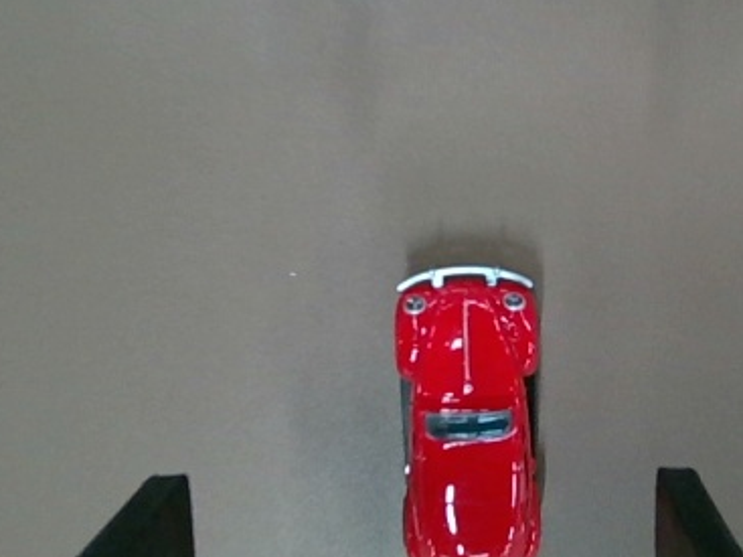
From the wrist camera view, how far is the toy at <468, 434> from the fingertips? 0.076m
